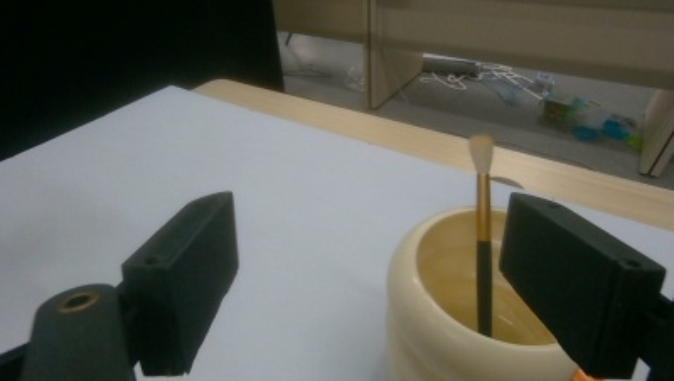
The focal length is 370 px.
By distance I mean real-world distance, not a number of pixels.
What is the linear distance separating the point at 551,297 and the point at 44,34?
94.9 cm

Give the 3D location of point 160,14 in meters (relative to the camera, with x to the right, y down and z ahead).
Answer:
(-0.448, -0.448, 0.918)

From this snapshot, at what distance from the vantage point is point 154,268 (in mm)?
62

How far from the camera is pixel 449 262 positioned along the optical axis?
0.219 m

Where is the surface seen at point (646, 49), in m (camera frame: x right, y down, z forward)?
(0.941, -0.429, 1.108)

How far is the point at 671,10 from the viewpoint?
102.8cm

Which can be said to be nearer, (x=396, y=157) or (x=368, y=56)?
(x=396, y=157)

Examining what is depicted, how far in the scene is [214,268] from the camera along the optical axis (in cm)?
8.1

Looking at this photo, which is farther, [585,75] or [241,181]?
[585,75]

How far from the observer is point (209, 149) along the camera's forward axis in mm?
451

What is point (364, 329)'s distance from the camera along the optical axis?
0.258m

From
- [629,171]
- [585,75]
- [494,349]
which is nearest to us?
[494,349]

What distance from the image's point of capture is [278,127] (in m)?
0.481

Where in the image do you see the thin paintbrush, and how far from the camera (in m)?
(482,238), 0.193 m

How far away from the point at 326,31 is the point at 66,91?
113.0 cm

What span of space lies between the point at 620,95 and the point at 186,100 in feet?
6.598

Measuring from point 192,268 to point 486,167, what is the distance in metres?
0.162

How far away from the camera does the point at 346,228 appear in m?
0.334
